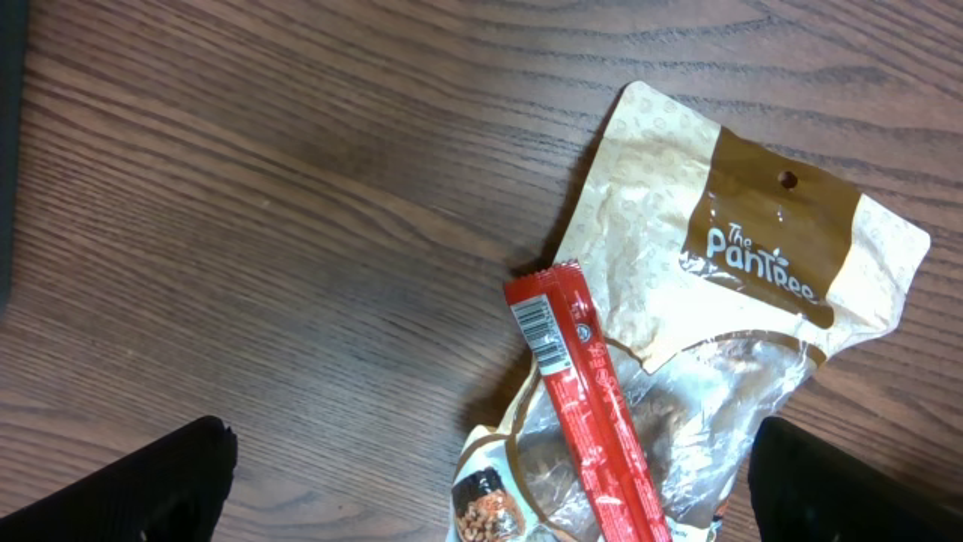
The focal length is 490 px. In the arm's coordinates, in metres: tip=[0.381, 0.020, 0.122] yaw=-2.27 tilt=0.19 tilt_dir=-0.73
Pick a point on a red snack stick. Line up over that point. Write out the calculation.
Red snack stick: pixel (549, 300)
Where the gripper would land: (479, 272)
Gap right in the image ≈ 0.029 m
Gap up in the image ≈ -0.006 m
Image right, in the arm's axes = (cos(yaw), sin(yaw)) = (cos(-2.27), sin(-2.27)) = (-0.644, -0.765)
Image up, in the arm's axes = (-sin(yaw), cos(yaw)) = (0.765, -0.644)
Move = gap right × image right + gap up × image up = 0.029 × (-0.644, -0.765) + (-0.006) × (0.765, -0.644) = (-0.023, -0.018) m
Goal = tip + move = (0.381, 0.020) + (-0.023, -0.018) = (0.358, 0.002) m
Length of the move = √((-0.023)² + (-0.018)²) = 0.029 m
Lined up before the move (within 0.02 m)? 0.029 ≥ 0.02, so no
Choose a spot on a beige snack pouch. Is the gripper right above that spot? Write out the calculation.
Beige snack pouch: pixel (750, 264)
Where the gripper would land: (479, 272)
Gap right in the image ≈ 0.107 m
Gap up in the image ≈ 0.011 m
Image right, in the arm's axes = (cos(yaw), sin(yaw)) = (cos(-2.27), sin(-2.27)) = (-0.644, -0.765)
Image up, in the arm's axes = (-sin(yaw), cos(yaw)) = (0.765, -0.644)
Move = gap right × image right + gap up × image up = 0.107 × (-0.644, -0.765) + 0.011 × (0.765, -0.644) = (-0.060, -0.089) m
Goal = tip + move = (0.381, 0.020) + (-0.060, -0.089) = (0.321, -0.069) m
Length of the move = √((-0.060)² + (-0.089)²) = 0.107 m
Lined up (within 0.02 m)? 0.107 ≥ 0.02, so no
